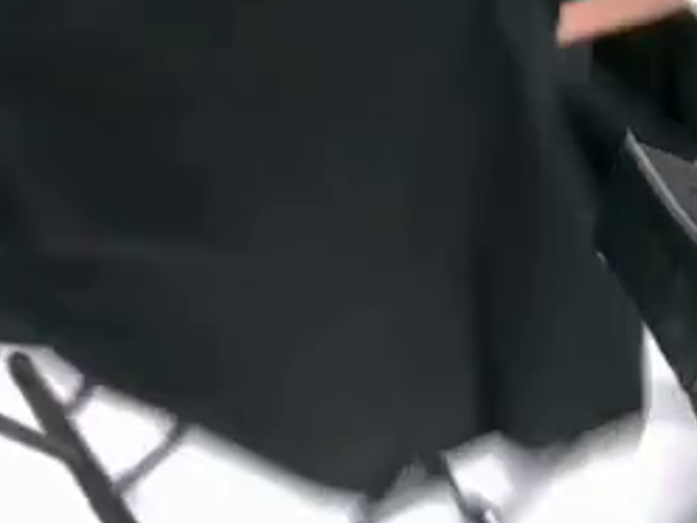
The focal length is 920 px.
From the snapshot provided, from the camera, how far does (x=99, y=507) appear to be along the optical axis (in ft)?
3.87

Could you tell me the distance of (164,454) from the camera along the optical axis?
1206 mm

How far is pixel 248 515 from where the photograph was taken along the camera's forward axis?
1.17 metres

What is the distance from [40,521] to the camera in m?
1.20
